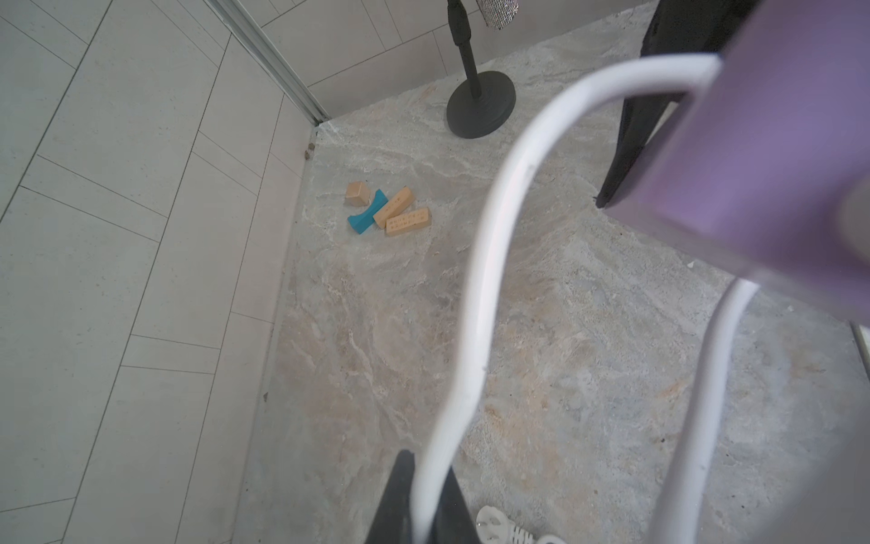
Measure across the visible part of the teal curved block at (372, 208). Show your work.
Actual span: about 7.5 cm
Endpoints: (352, 227), (385, 196)
Apparent span = sqrt((385 - 352)^2 + (227 - 196)^2) = 45 px
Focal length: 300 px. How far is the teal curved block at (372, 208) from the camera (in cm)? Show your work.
Depth = focal length * actual span / apparent span = 300 * 7.5 / 45 = 50.0 cm
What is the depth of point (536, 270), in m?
0.398
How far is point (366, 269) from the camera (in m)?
0.507
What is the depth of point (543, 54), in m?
0.502
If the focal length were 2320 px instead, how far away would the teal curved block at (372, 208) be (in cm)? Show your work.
Depth = focal length * actual span / apparent span = 2320 * 7.5 / 45 = 386.7 cm
